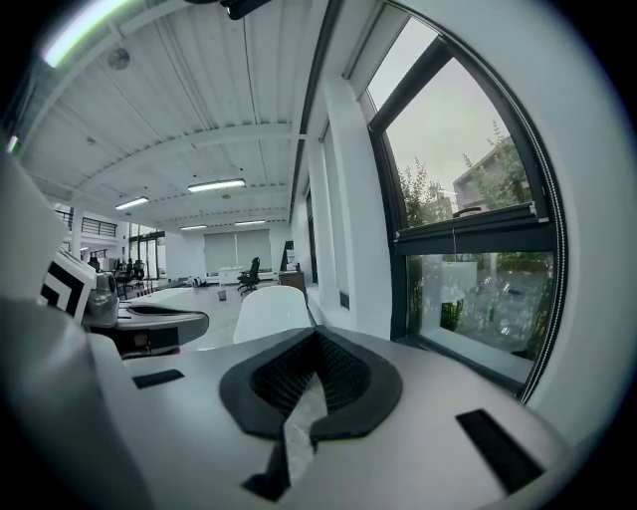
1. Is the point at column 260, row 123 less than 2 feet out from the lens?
No.
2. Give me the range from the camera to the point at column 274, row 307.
Maybe 5.5 feet.
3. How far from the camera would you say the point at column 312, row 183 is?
Roughly 5.7 feet from the viewpoint.
